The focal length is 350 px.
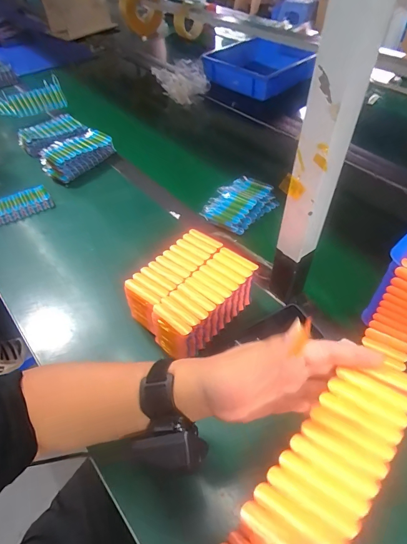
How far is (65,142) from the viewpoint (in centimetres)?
83.1

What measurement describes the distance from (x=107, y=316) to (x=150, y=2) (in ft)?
3.821

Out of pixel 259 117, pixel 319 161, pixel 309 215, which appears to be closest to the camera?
pixel 319 161

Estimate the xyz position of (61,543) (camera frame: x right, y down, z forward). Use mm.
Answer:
(-206, 394, 508)

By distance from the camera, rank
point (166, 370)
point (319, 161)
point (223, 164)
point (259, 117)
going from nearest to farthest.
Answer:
point (166, 370) < point (319, 161) < point (259, 117) < point (223, 164)

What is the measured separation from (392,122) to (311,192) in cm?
85.7

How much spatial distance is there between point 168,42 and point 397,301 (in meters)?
1.733

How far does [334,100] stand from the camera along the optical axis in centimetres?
34.4

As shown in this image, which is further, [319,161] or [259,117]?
[259,117]

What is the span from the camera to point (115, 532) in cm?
51.0

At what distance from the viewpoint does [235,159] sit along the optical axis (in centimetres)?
121.9

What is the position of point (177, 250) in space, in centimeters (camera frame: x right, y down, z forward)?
(-4.0, -3.3, 53.9)

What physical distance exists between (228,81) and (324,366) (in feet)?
3.623

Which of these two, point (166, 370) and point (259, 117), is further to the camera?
point (259, 117)

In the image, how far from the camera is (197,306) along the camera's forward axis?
46.1cm

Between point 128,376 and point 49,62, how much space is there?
4.779ft

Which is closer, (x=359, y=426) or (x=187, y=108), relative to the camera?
(x=359, y=426)

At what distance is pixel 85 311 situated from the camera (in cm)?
84.3

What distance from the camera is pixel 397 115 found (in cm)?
108.1

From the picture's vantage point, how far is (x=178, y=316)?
44.8 cm

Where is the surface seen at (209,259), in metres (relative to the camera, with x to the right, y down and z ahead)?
(0.009, -0.018, 0.524)

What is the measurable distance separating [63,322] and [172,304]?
470 millimetres

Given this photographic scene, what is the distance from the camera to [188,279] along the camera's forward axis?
49.8 centimetres
